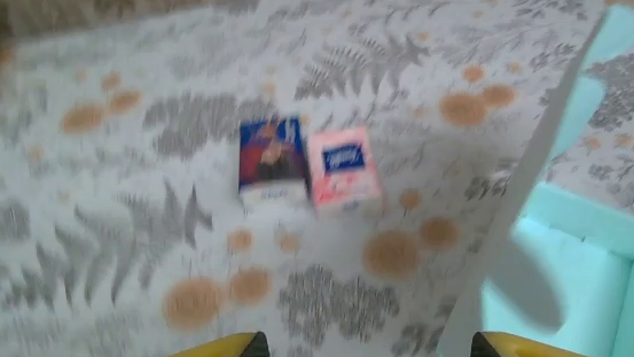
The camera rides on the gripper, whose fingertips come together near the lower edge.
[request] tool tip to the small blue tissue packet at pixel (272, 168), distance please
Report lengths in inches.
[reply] Distance from the claw tips to the small blue tissue packet at pixel (272, 168) is estimated at 10.8 in.
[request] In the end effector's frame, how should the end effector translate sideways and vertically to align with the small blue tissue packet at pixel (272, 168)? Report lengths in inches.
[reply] To line the gripper up with the small blue tissue packet at pixel (272, 168) in its own frame, it should move 2.9 in to the left and 2.6 in down.
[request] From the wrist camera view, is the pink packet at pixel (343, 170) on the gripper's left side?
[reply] yes
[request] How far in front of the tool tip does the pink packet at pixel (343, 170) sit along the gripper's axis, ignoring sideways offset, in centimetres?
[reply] Projected onto the approach axis, the distance from the fingertips to the pink packet at pixel (343, 170) comes to 25.2 cm.
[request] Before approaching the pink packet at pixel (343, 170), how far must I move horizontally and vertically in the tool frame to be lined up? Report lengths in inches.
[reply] In the end effector's frame, pointing the fingers straight at the pink packet at pixel (343, 170) calls for a shift of 0.7 in to the left and 2.7 in down.
